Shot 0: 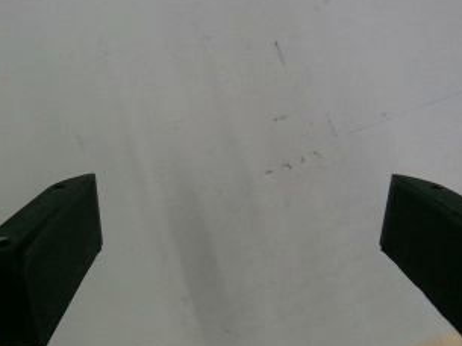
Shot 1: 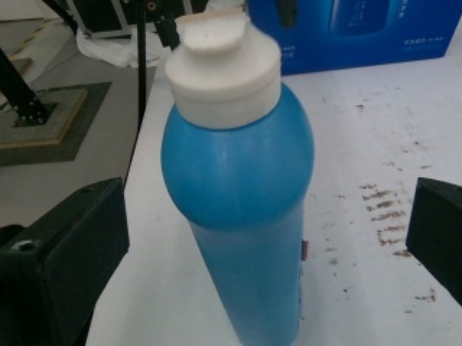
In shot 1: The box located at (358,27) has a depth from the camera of 36.3 centimetres.
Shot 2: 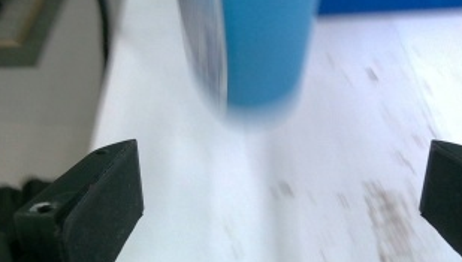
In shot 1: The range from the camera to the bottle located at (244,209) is 9.0 centimetres.
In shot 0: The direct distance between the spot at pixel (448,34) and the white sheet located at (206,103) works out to 15.6 centimetres.
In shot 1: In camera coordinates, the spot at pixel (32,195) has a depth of 126.1 centimetres.
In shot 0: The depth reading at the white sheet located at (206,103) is 18.7 centimetres.
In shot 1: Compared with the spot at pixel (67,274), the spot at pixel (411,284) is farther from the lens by 15.2 centimetres.
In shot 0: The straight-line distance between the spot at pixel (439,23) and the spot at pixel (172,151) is 18.3 centimetres.
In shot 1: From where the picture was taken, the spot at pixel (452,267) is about 7.8 centimetres away.
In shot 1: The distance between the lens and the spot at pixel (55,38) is 225.5 centimetres.
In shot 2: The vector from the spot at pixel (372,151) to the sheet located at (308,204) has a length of 7.2 centimetres.
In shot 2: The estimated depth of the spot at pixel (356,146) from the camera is 26.7 centimetres.
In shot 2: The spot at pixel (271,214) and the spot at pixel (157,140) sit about 11.7 centimetres from each other.
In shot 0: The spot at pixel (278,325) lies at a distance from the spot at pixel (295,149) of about 9.7 centimetres.
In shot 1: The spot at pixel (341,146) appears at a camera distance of 31.5 centimetres.
